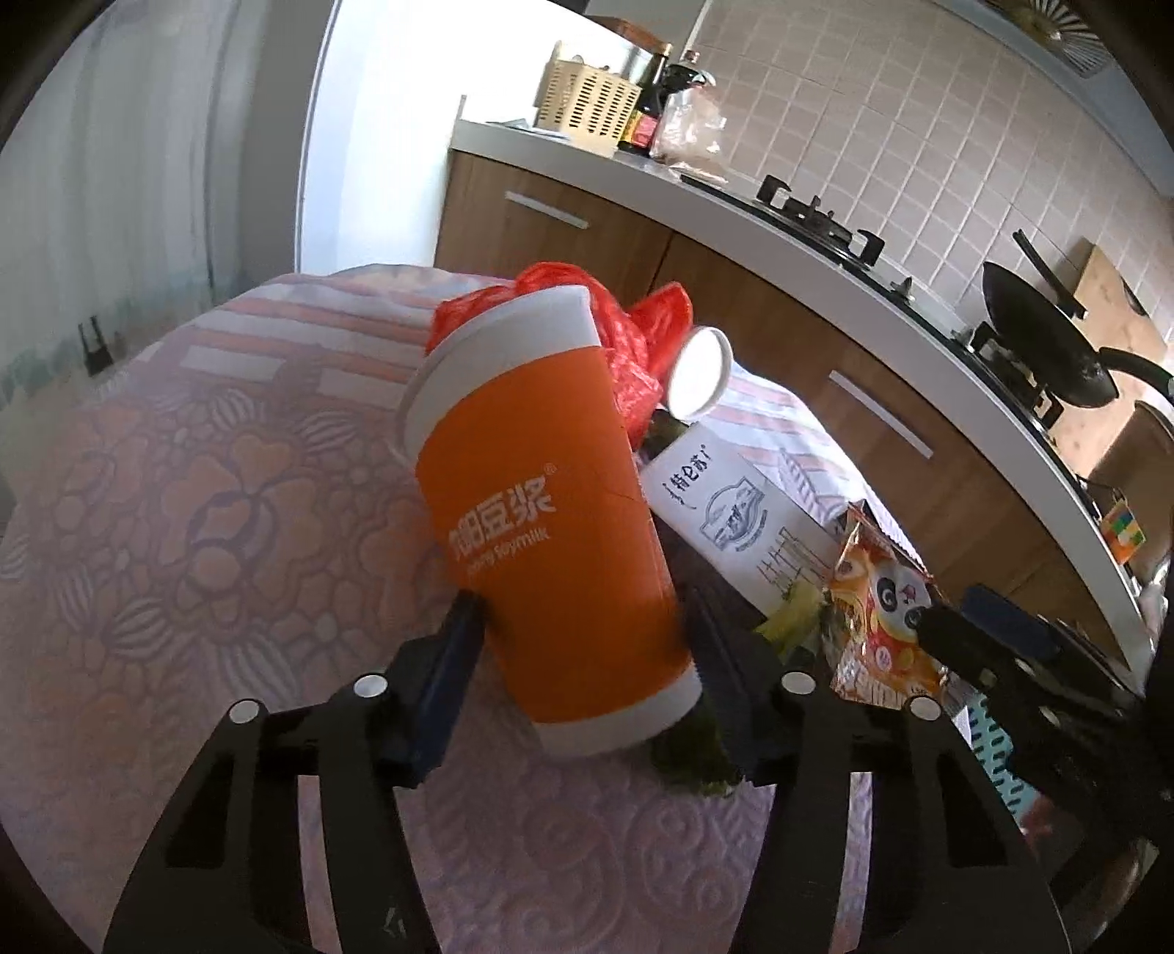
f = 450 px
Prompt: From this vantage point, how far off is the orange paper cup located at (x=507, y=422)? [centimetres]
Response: Somewhere near 10.5 cm.

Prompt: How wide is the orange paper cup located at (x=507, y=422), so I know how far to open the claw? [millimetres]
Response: Something like 53 mm.

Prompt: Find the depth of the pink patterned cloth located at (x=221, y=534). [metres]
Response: Maybe 0.131 m.

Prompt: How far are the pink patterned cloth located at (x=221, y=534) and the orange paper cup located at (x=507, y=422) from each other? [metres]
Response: About 0.128 m apart.

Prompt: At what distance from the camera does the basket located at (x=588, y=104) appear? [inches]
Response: The basket located at (x=588, y=104) sits about 21.8 in away.

